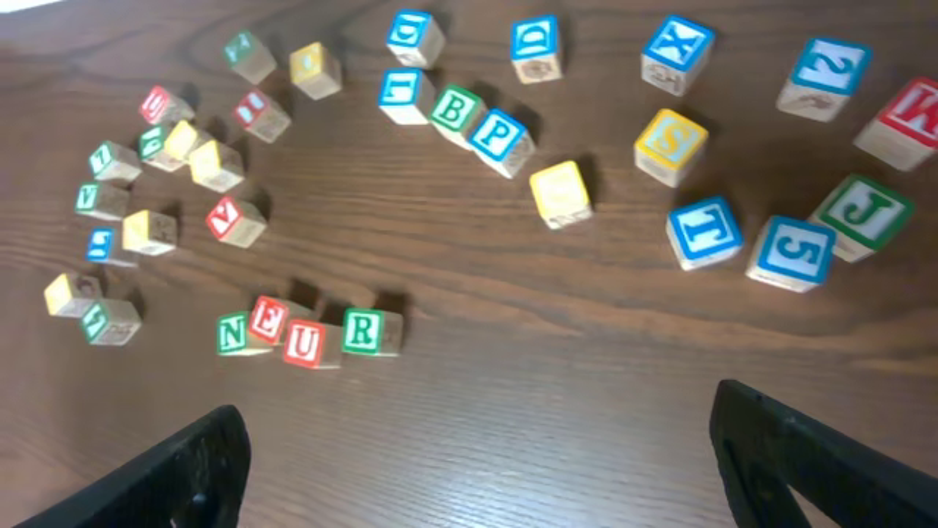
need to line the fingers up with the pale-yellow-topped wooden cube @ (148, 226), which way, left or right?
(A) left
(B) right
A
From the jaws, how far left or right is the blue-framed cube @ (705, 235)?
(A) 5.2 inches to the left
(B) 5.2 inches to the right
B
Along the approach axis, how far is the pale-yellow-topped wooden cube @ (148, 226) ahead of the jaws?
(A) 12.7 inches
(B) 44.1 inches
(C) 23.6 inches
A
How much farther forward along the gripper's pointing direction is the blue-framed cube @ (705, 235) than the fingertips?
(A) 3.1 inches
(B) 6.8 inches
(C) 14.6 inches
B
